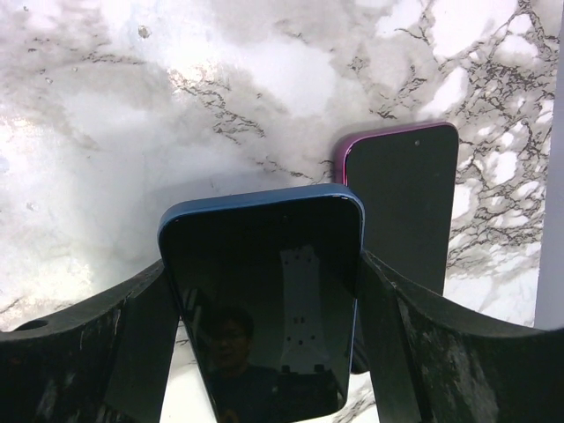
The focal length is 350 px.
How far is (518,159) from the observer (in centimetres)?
22.2

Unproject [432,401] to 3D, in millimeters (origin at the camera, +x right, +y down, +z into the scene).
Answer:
(30, 38, 70)

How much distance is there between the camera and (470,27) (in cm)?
17.6

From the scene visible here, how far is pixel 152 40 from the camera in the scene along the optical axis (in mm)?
125

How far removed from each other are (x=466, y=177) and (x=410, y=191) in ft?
0.175

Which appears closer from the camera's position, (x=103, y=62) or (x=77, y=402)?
(x=77, y=402)

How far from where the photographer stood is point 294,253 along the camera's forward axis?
0.133 m

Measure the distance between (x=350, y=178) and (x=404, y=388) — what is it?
0.324ft

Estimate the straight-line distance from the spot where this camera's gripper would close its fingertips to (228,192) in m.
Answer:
0.035

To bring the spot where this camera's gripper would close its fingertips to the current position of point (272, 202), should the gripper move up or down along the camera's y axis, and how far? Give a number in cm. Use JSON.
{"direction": "up", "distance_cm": 2.4}

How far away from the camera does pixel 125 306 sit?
9.3 cm

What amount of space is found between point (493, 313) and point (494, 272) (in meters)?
0.039

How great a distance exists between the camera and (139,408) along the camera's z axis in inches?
3.95

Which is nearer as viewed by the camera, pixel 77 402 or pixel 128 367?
pixel 77 402

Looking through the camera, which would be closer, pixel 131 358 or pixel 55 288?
pixel 131 358

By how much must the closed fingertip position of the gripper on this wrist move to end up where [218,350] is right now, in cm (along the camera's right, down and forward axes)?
(-2.3, 4.0, 0.2)

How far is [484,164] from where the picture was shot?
21.0 cm

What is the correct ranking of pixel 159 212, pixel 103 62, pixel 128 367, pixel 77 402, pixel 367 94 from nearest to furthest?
pixel 77 402
pixel 128 367
pixel 103 62
pixel 159 212
pixel 367 94

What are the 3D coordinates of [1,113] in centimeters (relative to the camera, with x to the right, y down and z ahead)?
(-9.5, -3.4, 11.4)

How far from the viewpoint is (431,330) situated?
6.9 centimetres

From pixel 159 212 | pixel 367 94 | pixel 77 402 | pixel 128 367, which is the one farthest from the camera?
pixel 367 94

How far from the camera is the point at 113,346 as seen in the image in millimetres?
86

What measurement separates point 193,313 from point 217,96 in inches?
3.45

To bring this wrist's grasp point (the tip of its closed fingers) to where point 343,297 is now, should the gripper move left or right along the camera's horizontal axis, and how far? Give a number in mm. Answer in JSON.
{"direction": "right", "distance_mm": 31}

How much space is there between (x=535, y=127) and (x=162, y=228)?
234mm

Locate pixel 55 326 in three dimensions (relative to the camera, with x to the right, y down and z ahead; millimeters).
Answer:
(-50, 25, 76)

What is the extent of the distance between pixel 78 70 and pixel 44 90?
1.3 cm
